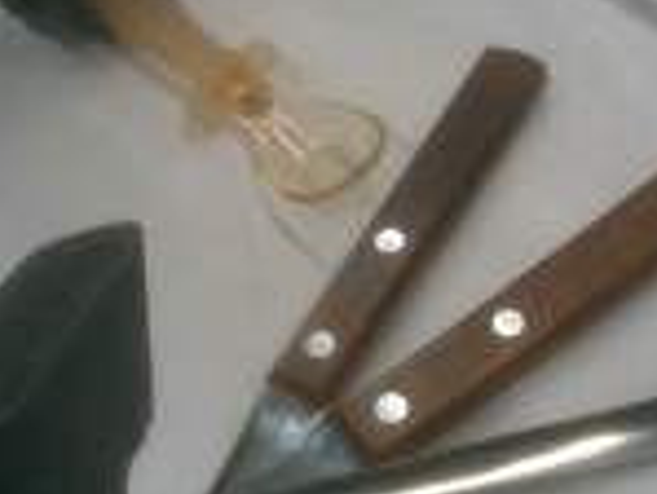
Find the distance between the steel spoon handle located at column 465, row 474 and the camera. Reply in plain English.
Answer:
The steel spoon handle located at column 465, row 474 has a depth from the camera of 167 mm.
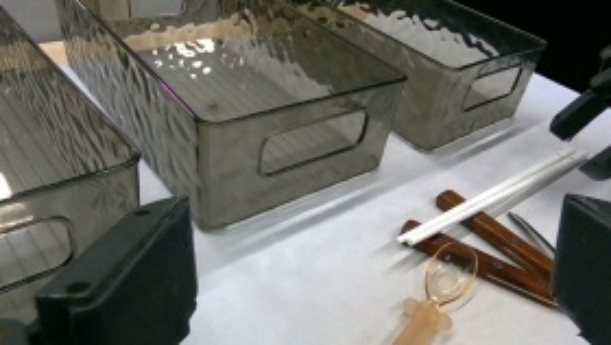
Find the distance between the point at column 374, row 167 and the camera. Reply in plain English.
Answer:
The point at column 374, row 167 has a depth from the camera of 356 mm.
